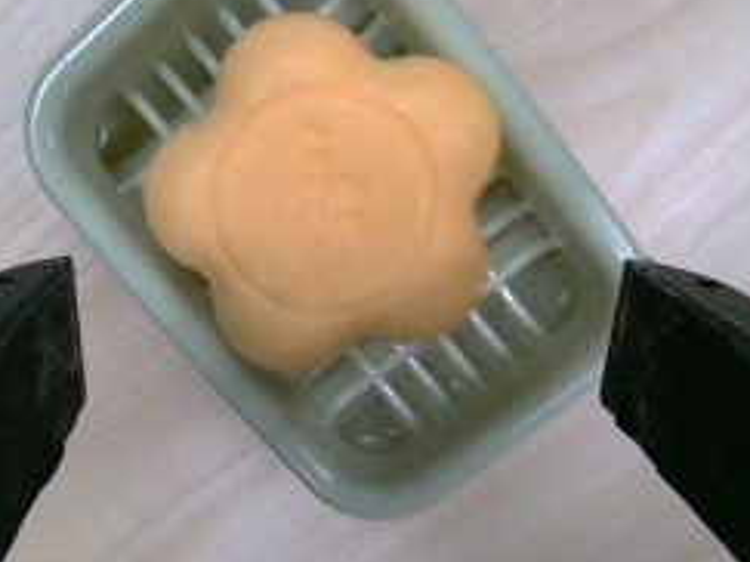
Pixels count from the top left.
Judging from the image, how far is the flower-shaped soap at x=313, y=189 from the pale green slatted soap dish at x=387, y=424?
Options: 2.8 inches | 4.4 inches
=> 2.8 inches
Teleop here, how wide is the flower-shaped soap so I can set the jaws?
Options: 2.2 inches | 4.7 inches
=> 2.2 inches
Which lies at a shorter distance from the camera: the flower-shaped soap or the pale green slatted soap dish?
Options: the pale green slatted soap dish | the flower-shaped soap
=> the flower-shaped soap
